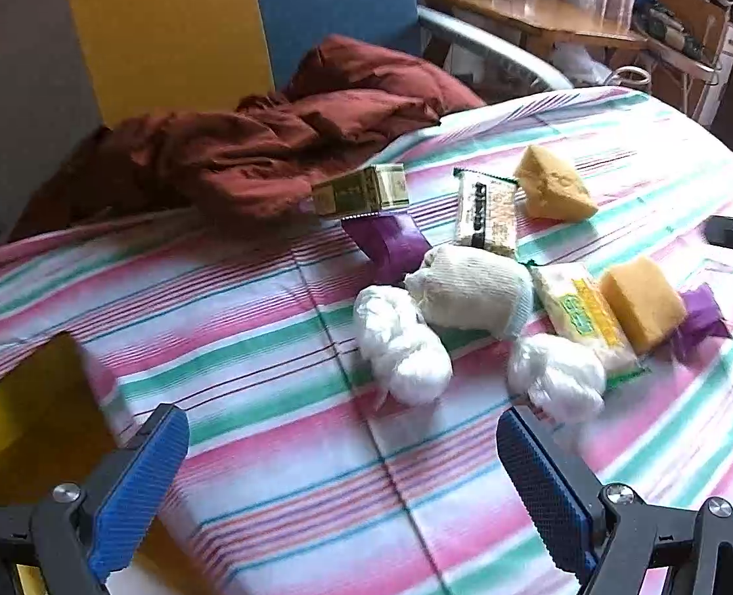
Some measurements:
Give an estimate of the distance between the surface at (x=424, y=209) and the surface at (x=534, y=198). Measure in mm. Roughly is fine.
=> 96 mm.
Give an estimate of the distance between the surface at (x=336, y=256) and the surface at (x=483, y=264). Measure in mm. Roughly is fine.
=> 112 mm.
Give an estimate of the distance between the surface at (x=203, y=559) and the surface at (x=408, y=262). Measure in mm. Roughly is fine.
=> 222 mm.
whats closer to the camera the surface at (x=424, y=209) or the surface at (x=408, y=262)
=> The surface at (x=408, y=262).
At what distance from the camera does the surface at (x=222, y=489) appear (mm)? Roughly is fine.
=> 193 mm.
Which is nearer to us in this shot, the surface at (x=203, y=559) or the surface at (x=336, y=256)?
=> The surface at (x=203, y=559).
